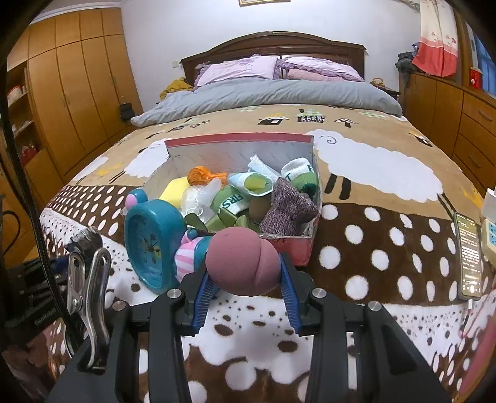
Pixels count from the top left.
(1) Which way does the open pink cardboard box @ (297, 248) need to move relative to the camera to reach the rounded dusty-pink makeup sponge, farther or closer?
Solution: closer
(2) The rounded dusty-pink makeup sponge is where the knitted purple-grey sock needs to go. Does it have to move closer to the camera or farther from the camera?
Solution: closer
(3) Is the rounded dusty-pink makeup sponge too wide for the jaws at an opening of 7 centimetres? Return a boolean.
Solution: false
